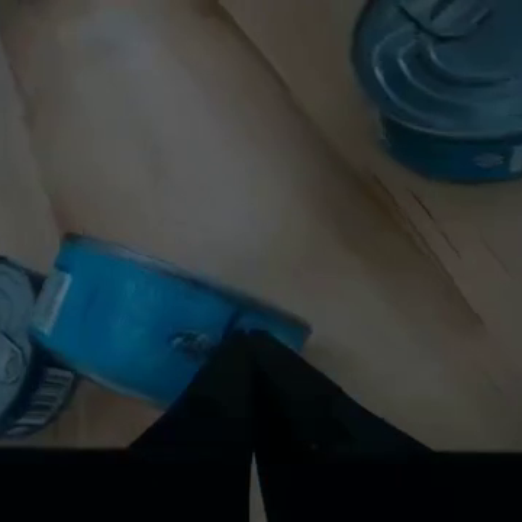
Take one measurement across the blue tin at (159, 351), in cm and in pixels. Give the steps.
Physical size ≈ 3.2 cm
Edge pixels: (141, 396), (190, 276)
Size in pixels = √((190 − 141)² + (396 − 276)²) = 130 px
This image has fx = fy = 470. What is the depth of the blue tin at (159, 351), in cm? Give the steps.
Depth = focal length × physical size ÷ size in pixels = 470 × 3.2 ÷ 130 = 11.6 cm
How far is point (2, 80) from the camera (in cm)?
33.7
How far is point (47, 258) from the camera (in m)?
0.255
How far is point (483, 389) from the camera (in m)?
0.146
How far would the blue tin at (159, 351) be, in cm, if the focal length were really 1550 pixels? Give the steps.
Depth = focal length × physical size ÷ size in pixels = 1550 × 3.2 ÷ 130 = 38.2 cm
